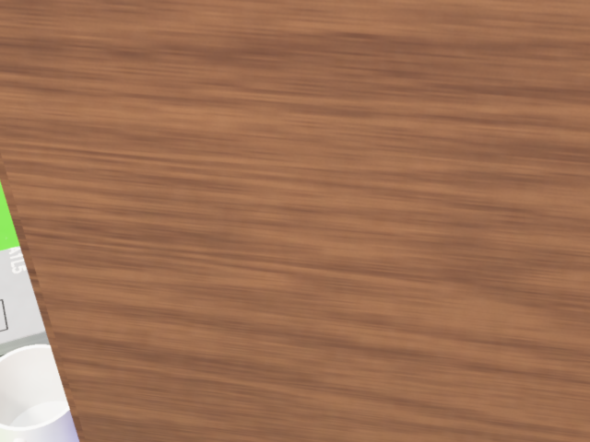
The distance from the camera to the surface at column 130, row 277 comes out to 35.7 centimetres.
The estimated depth of the surface at column 277, row 277 from the camera is 34.4 centimetres.
The z-distance from the camera to the surface at column 478, row 219 is 30.9 centimetres.
The direct distance between the surface at column 478, row 219 and the surface at column 130, row 277 works out to 14.1 centimetres.
